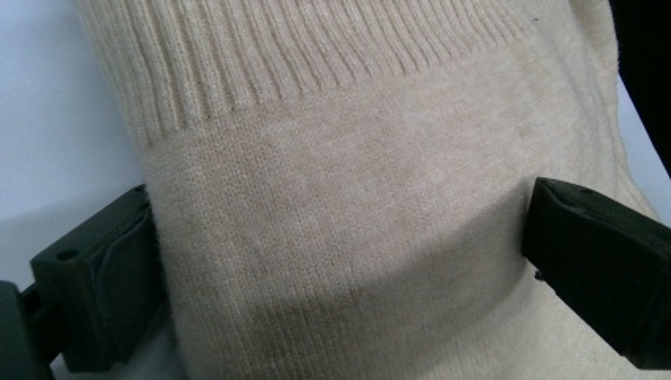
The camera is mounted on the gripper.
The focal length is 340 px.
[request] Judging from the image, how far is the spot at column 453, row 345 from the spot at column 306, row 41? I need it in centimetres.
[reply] 6.7 cm
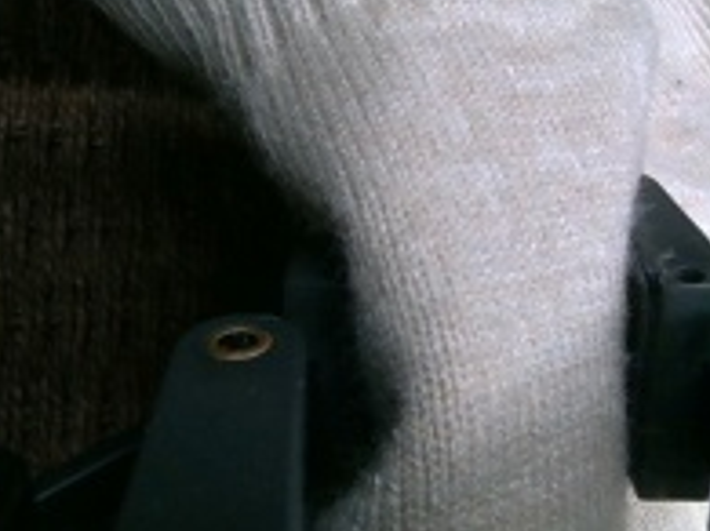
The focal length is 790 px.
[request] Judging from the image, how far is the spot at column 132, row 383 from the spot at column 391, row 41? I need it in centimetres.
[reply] 15.3 cm
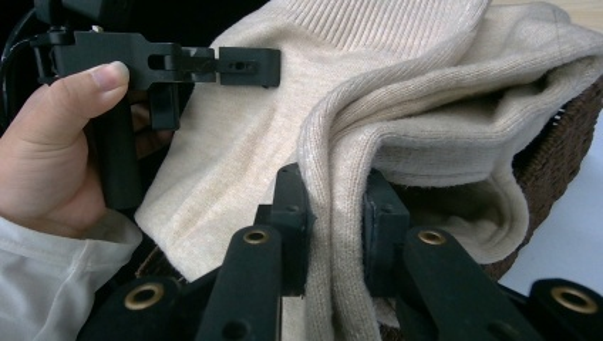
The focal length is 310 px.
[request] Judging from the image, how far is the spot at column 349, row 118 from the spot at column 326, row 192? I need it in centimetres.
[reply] 2.9 cm
